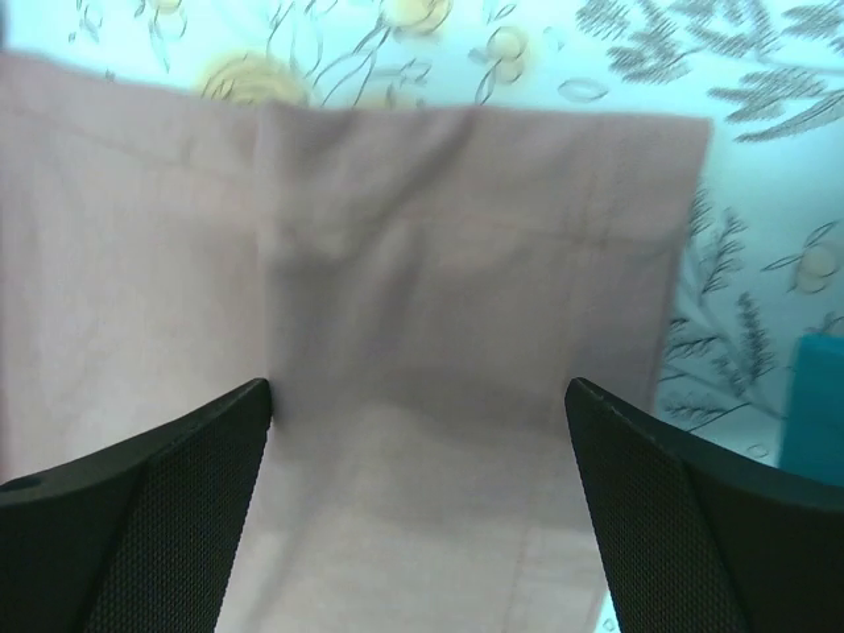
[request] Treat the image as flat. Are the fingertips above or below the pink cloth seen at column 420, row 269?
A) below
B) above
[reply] A) below
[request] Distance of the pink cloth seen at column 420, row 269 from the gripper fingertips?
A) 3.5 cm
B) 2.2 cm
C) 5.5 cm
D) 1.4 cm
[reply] A) 3.5 cm
